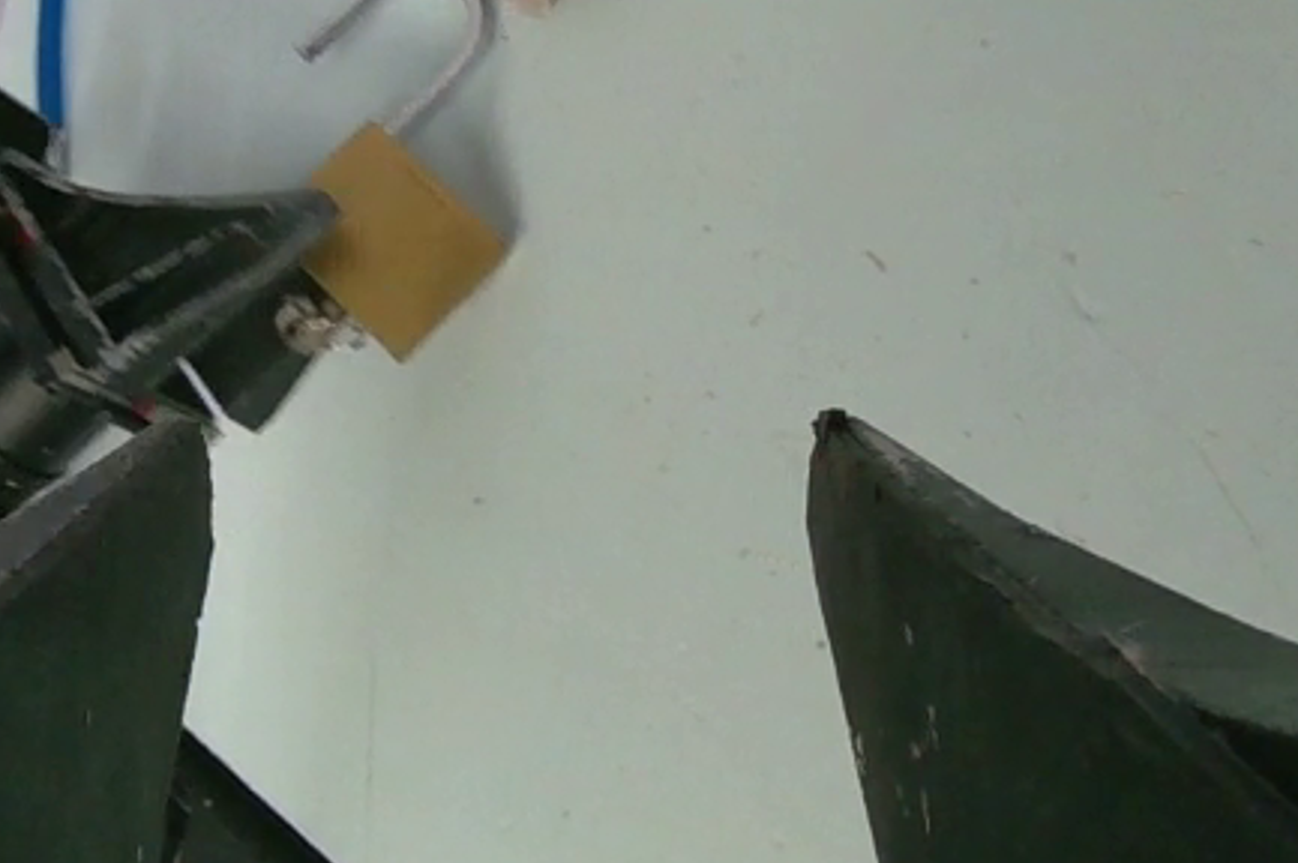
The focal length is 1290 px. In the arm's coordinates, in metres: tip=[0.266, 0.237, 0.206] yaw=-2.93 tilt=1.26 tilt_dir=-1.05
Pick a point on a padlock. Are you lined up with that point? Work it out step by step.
Padlock: at (409, 238)
Spot straight below the gripper: (1104, 532)
Gap right in the picture ≈ -0.197 m
Gap up in the picture ≈ 0.103 m
Picture right, in the arm's axes = (cos(yaw), sin(yaw)) = (cos(-2.93), sin(-2.93)) = (-0.978, -0.210)
Picture up, in the arm's axes = (-sin(yaw), cos(yaw)) = (0.210, -0.978)
Move = gap right × picture right + gap up × picture up = -0.197 × (-0.978, -0.210) + 0.103 × (0.210, -0.978) = (0.214, -0.059) m
Target = tip + move = (0.266, 0.237) + (0.214, -0.059) = (0.480, 0.178) m
Distance to move = √(0.214² + (-0.059)²) = 0.222 m
Lined up (within 0.02 m)? 0.222 ≥ 0.02, so no
